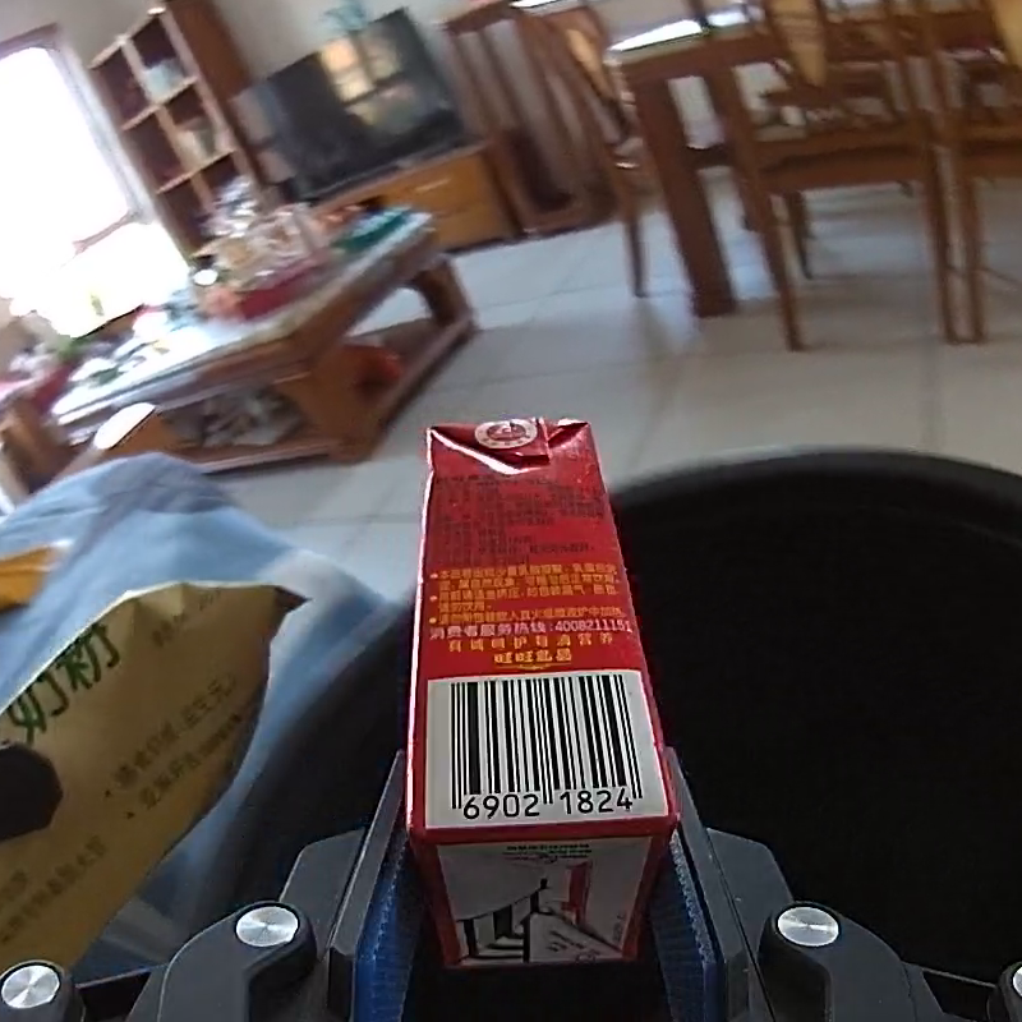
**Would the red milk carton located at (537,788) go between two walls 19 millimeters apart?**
No.

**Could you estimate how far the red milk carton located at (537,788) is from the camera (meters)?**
0.094 meters.

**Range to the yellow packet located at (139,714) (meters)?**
0.171 meters.

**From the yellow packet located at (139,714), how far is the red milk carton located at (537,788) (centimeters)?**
12.1 centimeters.

